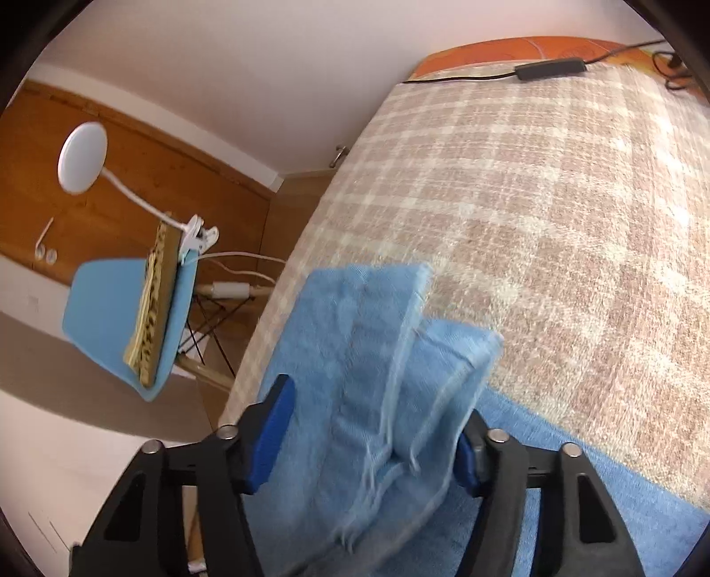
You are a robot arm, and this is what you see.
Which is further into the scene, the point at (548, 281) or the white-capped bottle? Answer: no white-capped bottle in this image
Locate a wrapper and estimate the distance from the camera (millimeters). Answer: no wrapper in this image
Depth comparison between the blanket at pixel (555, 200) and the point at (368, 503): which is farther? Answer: blanket at pixel (555, 200)
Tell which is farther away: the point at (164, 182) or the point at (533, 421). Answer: point at (164, 182)
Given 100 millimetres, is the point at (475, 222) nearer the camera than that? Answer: no
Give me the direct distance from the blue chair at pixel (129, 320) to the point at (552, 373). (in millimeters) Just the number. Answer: 921
